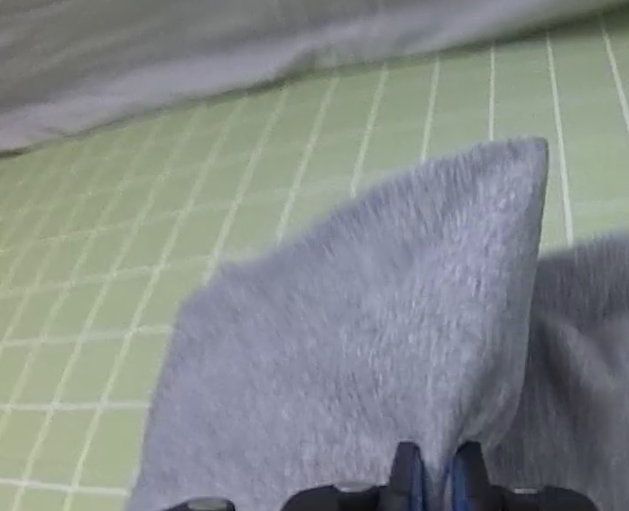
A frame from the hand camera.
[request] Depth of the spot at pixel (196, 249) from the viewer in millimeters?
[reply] 409 millimeters
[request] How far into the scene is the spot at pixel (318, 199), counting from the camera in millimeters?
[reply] 394 millimeters
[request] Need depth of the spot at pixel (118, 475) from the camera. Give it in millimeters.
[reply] 308 millimeters
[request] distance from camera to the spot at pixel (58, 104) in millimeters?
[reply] 601 millimeters
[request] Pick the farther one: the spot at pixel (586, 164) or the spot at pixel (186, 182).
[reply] The spot at pixel (186, 182)
